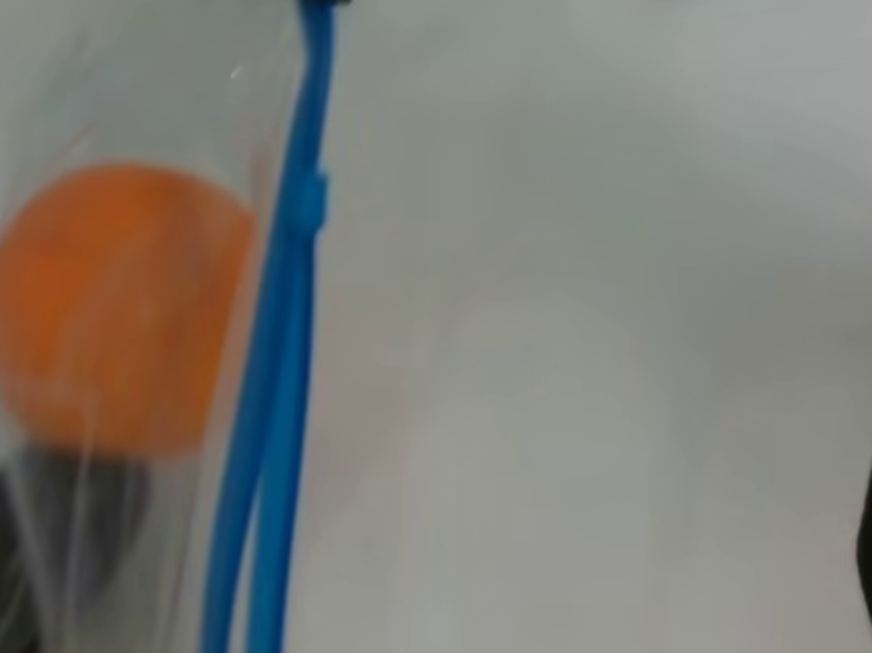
Q: Distance the end effector must still advance to draw level with the zip strip at 282,370?
A: 22.9 cm forward.
Q: What lateral correction lines the TCP up with the zip strip at 282,370?
A: That's 3.9 cm to the left.
